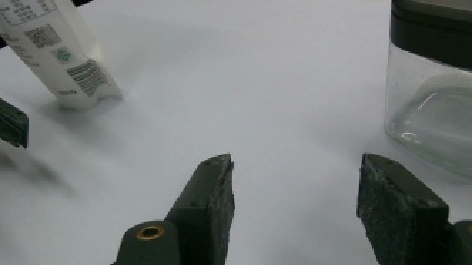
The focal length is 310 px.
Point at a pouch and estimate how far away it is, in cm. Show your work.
Location: (56, 49)
Opposite edges: (23, 62), (80, 16)
Span in pixels = √((80 − 23)² + (62 − 16)²) = 73 px
True span ≈ 6.4 cm
Depth = focal length × true span ÷ span in pixels = 310 × 6.4 ÷ 73 = 27.2 cm
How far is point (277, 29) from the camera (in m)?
0.326
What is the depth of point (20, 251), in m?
0.204
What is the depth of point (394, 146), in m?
0.196
